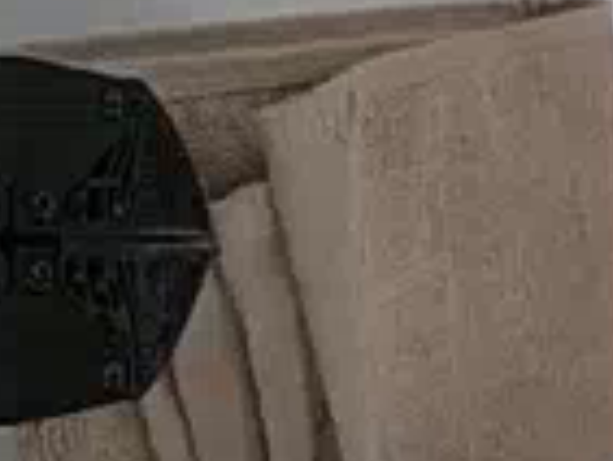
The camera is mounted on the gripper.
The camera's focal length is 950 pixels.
The distance from the camera to the surface at <549, 6> is 29.3 cm.
The distance from the camera to the towel seen at <493, 289> is 27.9 cm.
The distance from the camera to the surface at <210, 397> is 23.6 cm.
The distance from the camera to the surface at <302, 250> is 23.3 cm.
The distance from the camera to the surface at <580, 50> is 29.0 cm.
